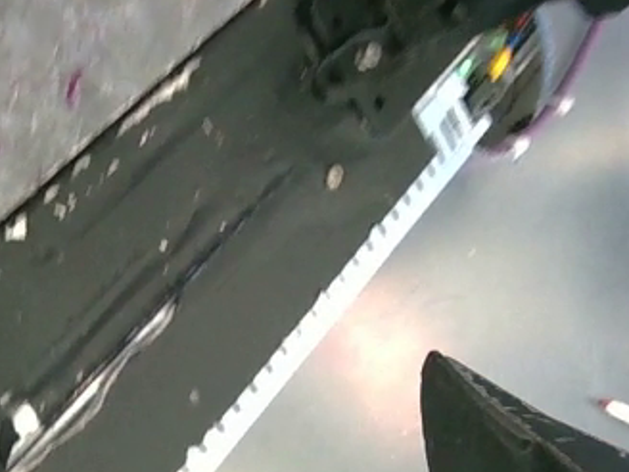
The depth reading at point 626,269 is 510mm.
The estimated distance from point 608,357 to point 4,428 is 390mm.
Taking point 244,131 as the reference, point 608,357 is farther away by 197mm.
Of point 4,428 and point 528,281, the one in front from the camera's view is point 4,428.
